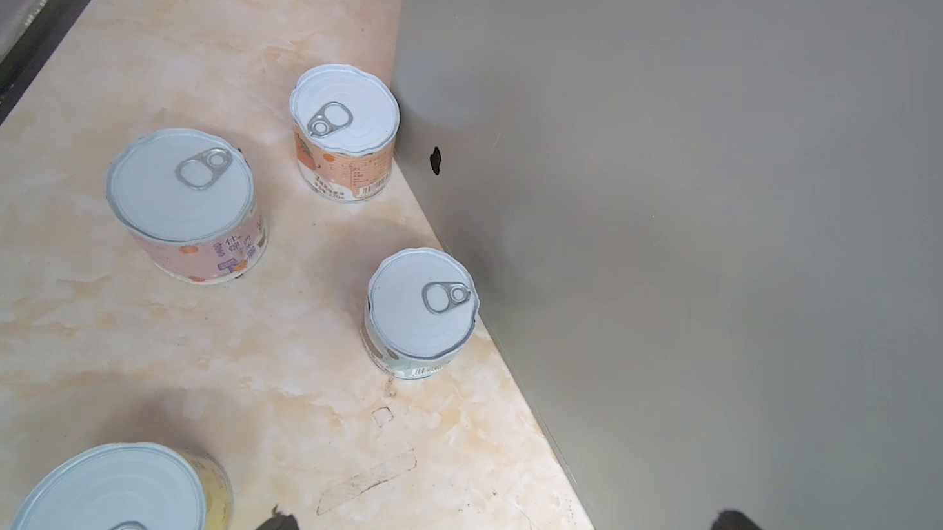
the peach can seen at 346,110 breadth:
6.9 centimeters
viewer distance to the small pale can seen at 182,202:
25.7 centimeters
